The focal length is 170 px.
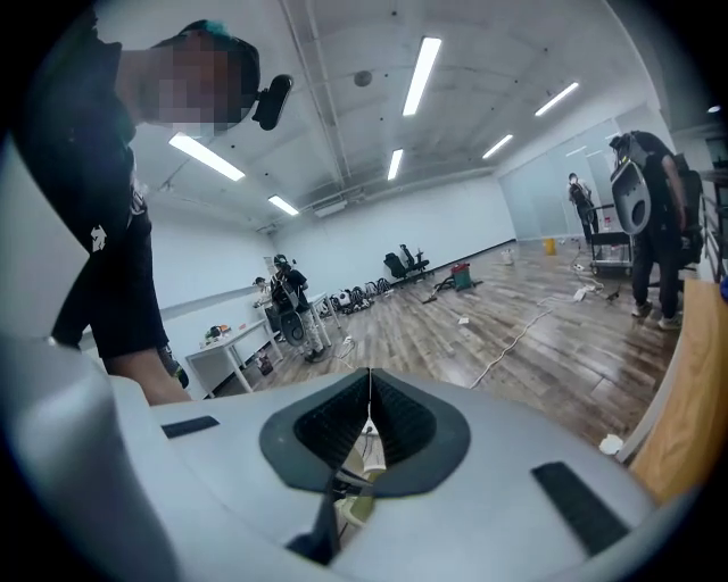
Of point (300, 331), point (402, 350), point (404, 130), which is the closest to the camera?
point (402, 350)

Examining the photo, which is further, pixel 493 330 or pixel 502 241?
pixel 502 241

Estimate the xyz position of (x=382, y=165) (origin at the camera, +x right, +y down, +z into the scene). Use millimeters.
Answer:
(386, -3393, 4283)

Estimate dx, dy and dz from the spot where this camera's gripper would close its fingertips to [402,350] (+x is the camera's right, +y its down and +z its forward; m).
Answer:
(0.375, 0.683, 1.718)

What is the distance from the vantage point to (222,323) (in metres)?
2.684

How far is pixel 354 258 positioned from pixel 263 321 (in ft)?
10.682

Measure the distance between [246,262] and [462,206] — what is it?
6.637 meters

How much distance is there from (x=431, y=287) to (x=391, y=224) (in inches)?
96.82

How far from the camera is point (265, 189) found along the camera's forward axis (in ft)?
10.618

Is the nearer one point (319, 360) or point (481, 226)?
point (319, 360)

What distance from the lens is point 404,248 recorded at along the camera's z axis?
5.101 metres

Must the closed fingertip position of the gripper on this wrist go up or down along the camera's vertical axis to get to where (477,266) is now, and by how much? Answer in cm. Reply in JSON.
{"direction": "up", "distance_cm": 51.7}

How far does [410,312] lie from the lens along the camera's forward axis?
9.323ft

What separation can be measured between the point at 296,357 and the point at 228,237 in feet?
10.540

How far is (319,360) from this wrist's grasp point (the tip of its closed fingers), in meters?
2.483

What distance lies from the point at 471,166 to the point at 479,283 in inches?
164.80

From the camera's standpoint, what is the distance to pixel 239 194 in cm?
292.2

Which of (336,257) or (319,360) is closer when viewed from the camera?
(319,360)

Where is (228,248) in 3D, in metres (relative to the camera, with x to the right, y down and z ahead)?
(-3.222, -0.835, 3.227)

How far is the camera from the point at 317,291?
17.927ft

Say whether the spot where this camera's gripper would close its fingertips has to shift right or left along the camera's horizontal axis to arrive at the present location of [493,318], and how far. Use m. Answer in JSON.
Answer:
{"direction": "right", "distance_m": 1.390}

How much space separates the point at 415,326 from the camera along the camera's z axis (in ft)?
7.406

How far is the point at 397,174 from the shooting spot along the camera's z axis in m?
4.433

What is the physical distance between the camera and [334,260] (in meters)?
5.318

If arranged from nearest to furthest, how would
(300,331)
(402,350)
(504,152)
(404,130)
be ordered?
(402,350)
(300,331)
(404,130)
(504,152)

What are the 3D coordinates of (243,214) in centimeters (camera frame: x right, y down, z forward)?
(-304.4, -172.0, 345.8)

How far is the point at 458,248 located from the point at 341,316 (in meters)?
4.285
